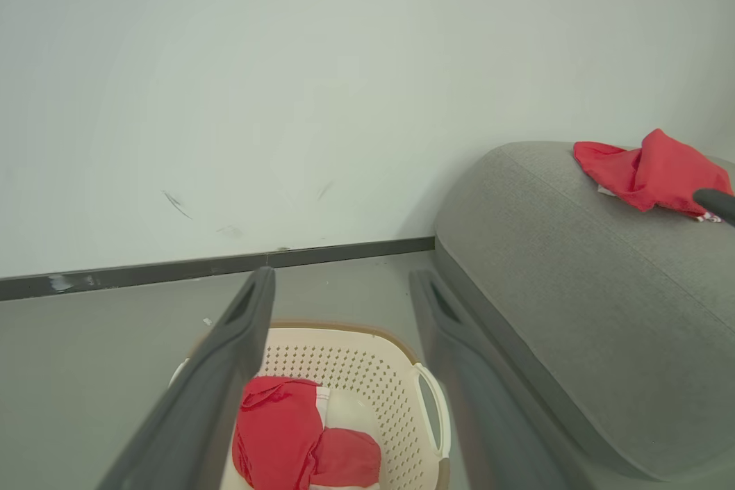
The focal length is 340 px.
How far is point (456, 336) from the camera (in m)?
0.076
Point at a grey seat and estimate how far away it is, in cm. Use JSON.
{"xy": [631, 303], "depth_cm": 41.9}
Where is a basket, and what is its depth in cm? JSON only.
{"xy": [350, 356], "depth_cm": 48.5}
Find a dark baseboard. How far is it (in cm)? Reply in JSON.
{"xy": [10, 289], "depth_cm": 52.2}
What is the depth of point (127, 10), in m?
0.363
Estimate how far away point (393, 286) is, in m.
0.748
